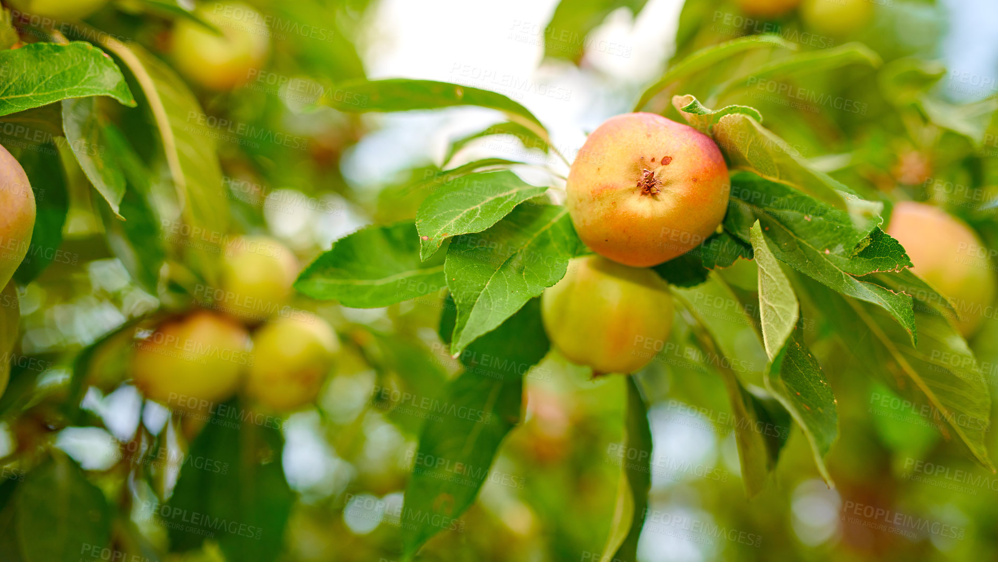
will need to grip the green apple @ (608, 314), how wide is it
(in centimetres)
around 5.2 centimetres
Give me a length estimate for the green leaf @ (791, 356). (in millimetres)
around 82 millimetres
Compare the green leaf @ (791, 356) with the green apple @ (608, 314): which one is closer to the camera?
the green leaf
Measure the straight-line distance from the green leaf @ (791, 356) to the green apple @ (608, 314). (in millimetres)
around 77 millimetres
